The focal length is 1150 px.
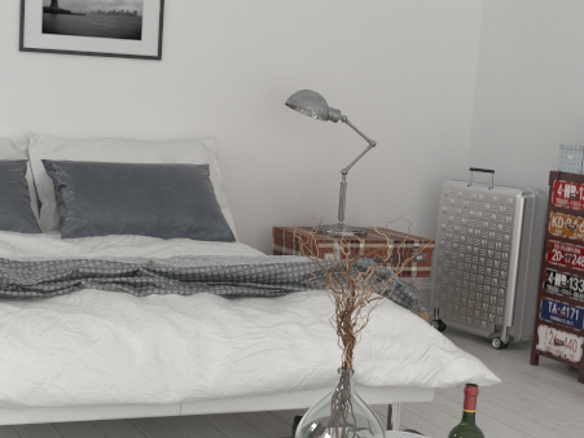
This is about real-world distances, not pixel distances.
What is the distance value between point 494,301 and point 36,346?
10.5 feet

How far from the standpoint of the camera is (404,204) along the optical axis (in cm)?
650

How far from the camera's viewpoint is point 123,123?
572 cm

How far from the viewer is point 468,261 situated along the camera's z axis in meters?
6.10

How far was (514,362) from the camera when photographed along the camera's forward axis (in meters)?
5.68

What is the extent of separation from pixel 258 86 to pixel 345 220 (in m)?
0.90

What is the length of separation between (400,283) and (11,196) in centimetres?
176

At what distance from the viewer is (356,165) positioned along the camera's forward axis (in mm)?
6332

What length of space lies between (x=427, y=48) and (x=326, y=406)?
412 cm

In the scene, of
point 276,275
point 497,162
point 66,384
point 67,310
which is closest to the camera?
point 66,384

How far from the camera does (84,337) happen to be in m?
3.37

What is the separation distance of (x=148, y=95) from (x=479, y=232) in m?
1.84

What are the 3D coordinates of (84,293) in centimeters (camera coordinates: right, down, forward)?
(-68, 24, 372)

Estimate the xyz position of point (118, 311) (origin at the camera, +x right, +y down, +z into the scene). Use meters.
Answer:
(-0.54, 0.29, 3.54)

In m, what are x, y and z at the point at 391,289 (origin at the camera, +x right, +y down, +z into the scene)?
(0.36, 0.26, 4.20)

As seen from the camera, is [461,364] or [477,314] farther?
[477,314]

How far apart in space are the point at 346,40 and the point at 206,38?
2.63 ft

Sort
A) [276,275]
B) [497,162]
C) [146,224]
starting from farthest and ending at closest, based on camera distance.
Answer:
[497,162], [146,224], [276,275]

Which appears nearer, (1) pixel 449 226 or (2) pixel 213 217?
(2) pixel 213 217

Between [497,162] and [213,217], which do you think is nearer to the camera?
[213,217]

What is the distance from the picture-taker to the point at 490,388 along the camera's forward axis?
510 centimetres

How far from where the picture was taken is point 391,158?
6.42 meters

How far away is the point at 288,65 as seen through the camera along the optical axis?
6077 millimetres
